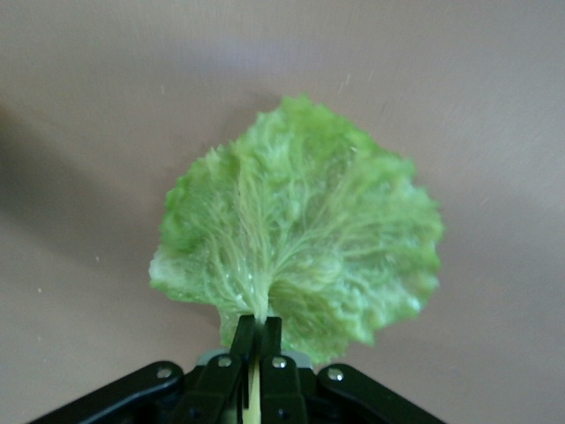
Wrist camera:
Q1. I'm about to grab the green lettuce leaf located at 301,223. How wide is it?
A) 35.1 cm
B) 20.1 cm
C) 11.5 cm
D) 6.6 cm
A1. C

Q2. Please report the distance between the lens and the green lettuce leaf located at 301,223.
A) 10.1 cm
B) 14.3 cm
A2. B

